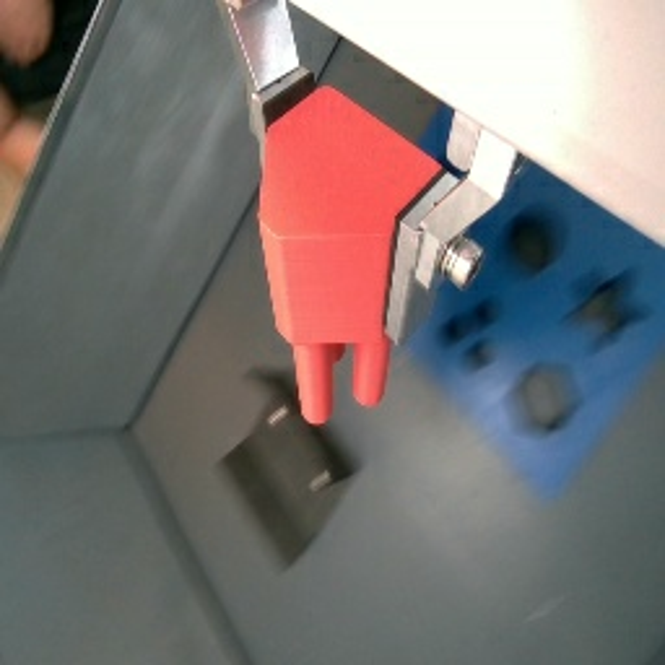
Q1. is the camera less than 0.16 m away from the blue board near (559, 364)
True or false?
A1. False.

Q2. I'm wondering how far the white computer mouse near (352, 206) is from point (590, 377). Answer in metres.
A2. White computer mouse not found.

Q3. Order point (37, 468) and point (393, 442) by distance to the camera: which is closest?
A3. Point (393, 442).

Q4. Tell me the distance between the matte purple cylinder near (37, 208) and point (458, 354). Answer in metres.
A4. Can't see any matte purple cylinder.

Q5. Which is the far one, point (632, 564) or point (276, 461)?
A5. Point (276, 461).

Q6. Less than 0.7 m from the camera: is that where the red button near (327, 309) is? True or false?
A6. Not in frame.

